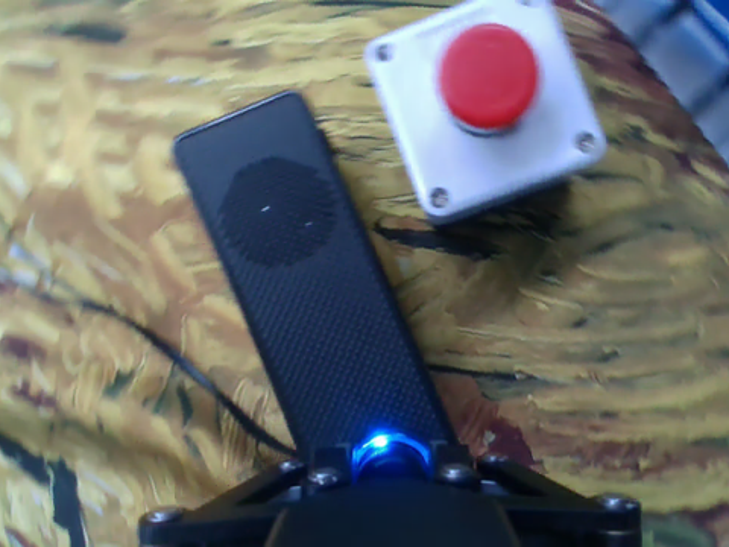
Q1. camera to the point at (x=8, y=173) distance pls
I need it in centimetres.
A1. 33.9 centimetres, roughly.

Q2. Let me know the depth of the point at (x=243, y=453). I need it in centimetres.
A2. Maybe 31.8 centimetres.

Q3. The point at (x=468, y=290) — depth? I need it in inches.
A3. 12.4 inches, roughly.

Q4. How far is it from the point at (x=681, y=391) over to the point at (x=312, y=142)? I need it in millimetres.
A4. Just about 195 millimetres.

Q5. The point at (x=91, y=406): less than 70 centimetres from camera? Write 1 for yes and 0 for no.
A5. 1

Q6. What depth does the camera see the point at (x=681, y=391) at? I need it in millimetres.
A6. Estimated at 302 millimetres.

